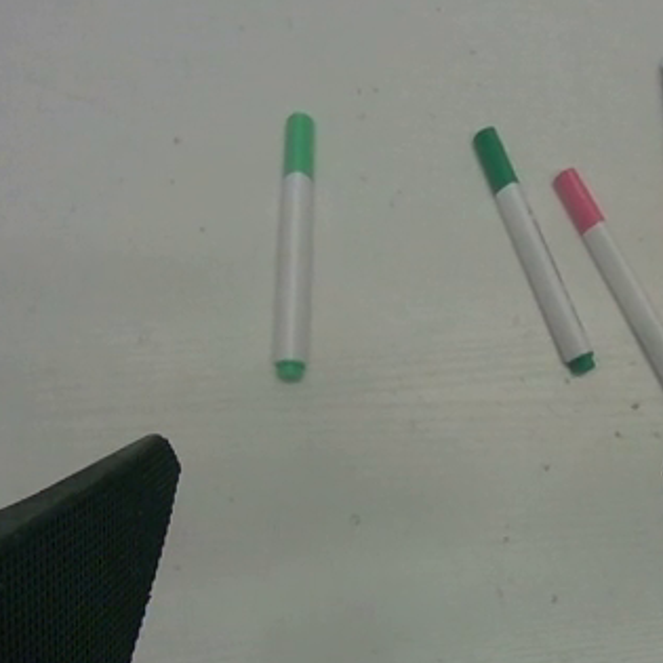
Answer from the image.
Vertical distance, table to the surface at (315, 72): 0.000 m.
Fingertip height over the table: 0.206 m.
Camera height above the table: 0.356 m.
